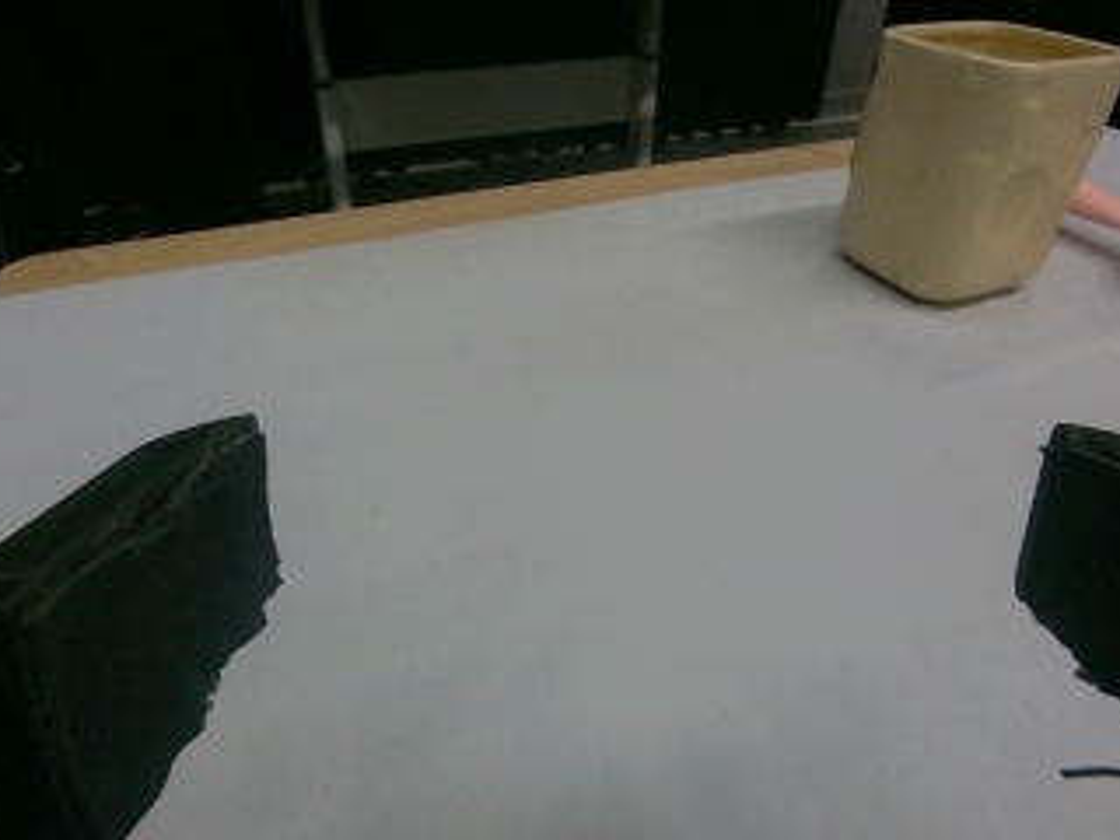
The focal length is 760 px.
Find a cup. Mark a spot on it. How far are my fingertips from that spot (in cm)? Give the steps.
Where the fingertips would meet: at (638, 471), depth ≈ 11.4 cm
Cup: at (992, 92), depth ≈ 30.5 cm
Ahead = object depth - fingertip depth = 30.5 - 11.4 = 19.1 cm
Right of the fingertips ≈ 16.0 cm
Down from the fingertips ≈ -14.1 cm
Distance = sqrt(ahead^2 + right^2 + down^2) = sqrt(19.1^2 + 16.0^2 + (-14.1)^2) = 28.6 cm
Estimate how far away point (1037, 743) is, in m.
0.189
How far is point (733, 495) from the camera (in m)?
0.258
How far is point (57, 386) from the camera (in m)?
0.297
